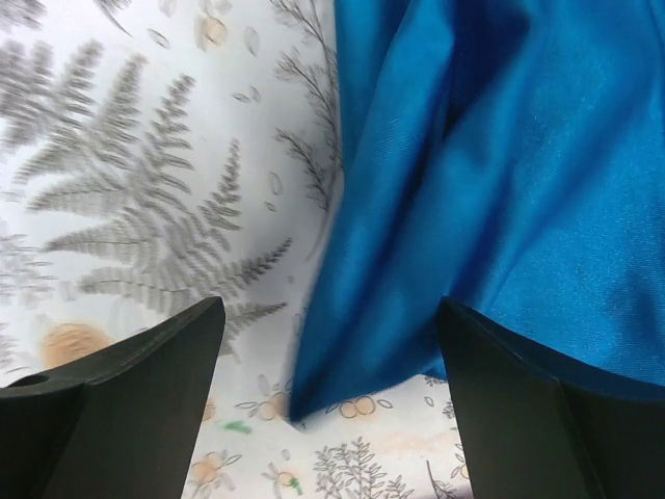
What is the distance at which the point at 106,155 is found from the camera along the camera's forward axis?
6.46 inches

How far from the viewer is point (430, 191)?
0.134 metres

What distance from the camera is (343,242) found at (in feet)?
0.442

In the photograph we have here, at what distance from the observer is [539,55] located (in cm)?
13.2

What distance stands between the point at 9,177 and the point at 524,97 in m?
0.205

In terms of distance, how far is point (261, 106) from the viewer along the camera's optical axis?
0.500 ft

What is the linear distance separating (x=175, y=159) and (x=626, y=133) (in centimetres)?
16.5

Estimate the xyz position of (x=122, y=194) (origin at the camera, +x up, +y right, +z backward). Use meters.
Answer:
(0.025, -0.087, -0.168)

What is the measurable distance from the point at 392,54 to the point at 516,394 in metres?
0.105

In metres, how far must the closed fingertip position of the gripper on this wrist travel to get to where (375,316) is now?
0.019

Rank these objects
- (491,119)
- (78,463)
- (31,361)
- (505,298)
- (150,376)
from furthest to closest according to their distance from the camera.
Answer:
(31,361) → (505,298) → (491,119) → (150,376) → (78,463)

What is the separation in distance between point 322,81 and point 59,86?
10.4cm

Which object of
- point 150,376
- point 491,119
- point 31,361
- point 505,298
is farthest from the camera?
point 31,361

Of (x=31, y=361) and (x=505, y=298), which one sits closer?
(x=505, y=298)

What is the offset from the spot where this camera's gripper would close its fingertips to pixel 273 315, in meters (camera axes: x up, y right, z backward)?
(-0.007, -0.024, -0.026)

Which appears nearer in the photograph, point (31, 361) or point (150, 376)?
point (150, 376)

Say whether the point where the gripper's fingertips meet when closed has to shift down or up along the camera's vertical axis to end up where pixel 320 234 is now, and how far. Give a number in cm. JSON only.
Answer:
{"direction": "up", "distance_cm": 2.7}

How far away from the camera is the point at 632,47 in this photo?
13.1 centimetres

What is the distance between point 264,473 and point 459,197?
0.161 metres

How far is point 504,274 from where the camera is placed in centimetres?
14.7

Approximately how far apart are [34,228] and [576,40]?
0.730 ft

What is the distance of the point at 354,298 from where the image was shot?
0.138m

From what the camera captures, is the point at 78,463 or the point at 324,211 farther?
the point at 324,211

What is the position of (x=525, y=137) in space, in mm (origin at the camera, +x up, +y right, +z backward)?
(40, 66, -139)

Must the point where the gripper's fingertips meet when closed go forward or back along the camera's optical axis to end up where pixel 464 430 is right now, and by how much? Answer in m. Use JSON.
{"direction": "back", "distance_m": 0.027}

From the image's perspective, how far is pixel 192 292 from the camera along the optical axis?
177mm

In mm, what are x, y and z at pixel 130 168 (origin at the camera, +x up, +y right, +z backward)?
(35, -82, -164)
